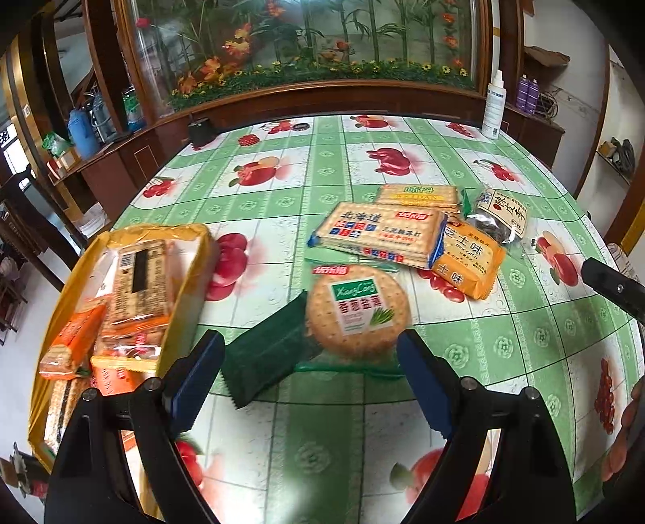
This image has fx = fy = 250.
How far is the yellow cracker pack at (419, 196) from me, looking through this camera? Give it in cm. around 22 cm
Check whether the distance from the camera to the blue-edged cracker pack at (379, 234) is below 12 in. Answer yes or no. yes
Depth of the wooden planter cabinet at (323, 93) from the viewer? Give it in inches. around 38 in
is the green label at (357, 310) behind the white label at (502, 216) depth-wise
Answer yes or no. no
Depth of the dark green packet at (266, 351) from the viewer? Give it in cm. around 17 cm
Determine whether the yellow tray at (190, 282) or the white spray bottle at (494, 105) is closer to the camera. the yellow tray
